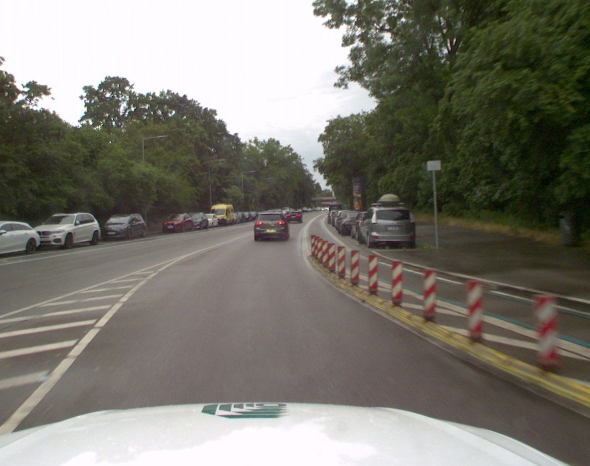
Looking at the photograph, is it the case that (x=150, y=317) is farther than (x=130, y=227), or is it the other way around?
(x=130, y=227)

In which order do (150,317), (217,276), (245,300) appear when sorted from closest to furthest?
1. (150,317)
2. (245,300)
3. (217,276)

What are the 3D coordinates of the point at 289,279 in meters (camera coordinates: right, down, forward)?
(-0.20, 0.97, 11.27)

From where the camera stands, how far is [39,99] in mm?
29120

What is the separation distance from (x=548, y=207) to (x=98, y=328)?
55.8 ft

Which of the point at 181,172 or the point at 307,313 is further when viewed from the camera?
the point at 181,172

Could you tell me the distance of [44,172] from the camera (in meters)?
30.0

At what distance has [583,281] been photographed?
9.73 meters

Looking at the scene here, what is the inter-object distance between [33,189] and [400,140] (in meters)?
27.7

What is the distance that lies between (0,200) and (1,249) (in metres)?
9.21

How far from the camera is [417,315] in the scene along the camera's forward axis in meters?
6.89

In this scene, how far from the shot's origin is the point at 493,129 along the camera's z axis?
1376 centimetres

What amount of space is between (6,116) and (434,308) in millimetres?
24410

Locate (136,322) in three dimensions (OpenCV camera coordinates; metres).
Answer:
(-2.20, 1.20, 6.92)

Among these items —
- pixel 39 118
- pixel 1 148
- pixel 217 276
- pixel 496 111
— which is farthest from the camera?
pixel 39 118

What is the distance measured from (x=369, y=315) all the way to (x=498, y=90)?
840 cm

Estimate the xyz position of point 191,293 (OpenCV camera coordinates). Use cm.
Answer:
(-196, 108, 944)

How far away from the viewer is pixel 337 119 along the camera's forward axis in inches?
2556

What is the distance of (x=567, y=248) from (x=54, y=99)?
2812 centimetres

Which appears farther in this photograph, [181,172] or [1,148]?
[181,172]

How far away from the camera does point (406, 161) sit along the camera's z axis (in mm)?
49097

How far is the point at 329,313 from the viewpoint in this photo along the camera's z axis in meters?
7.54

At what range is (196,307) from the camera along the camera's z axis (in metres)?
8.04
